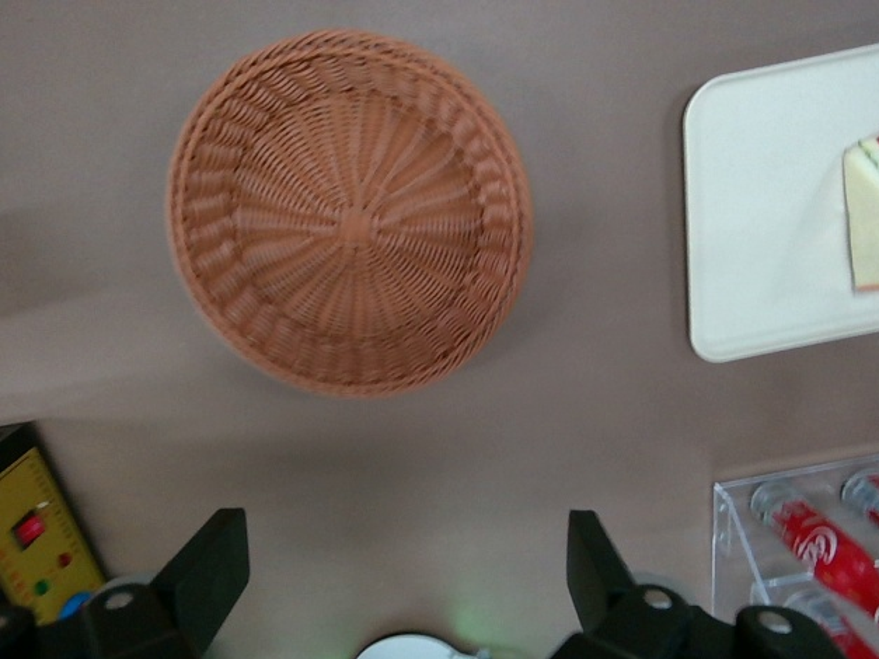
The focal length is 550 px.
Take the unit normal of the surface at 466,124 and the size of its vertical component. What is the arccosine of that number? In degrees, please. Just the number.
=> 64
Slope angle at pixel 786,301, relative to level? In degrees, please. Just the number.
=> 0
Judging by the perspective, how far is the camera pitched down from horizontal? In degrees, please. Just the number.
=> 70
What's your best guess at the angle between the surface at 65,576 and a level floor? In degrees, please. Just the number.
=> 89
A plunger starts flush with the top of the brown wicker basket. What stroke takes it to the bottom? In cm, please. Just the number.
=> 4.6
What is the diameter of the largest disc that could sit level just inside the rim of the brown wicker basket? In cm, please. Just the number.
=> 27.3
